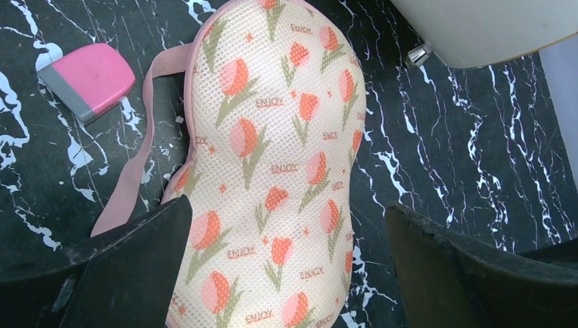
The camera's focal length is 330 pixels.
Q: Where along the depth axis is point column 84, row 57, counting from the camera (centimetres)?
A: Approx. 23.0 centimetres
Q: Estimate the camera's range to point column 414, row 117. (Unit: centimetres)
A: Approx. 40.8 centimetres
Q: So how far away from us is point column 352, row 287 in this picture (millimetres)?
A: Approx. 354 millimetres
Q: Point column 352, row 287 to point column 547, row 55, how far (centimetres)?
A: Approx. 54.2 centimetres
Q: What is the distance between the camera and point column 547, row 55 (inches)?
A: Approx. 22.2 inches
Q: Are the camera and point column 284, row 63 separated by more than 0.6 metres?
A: Nope
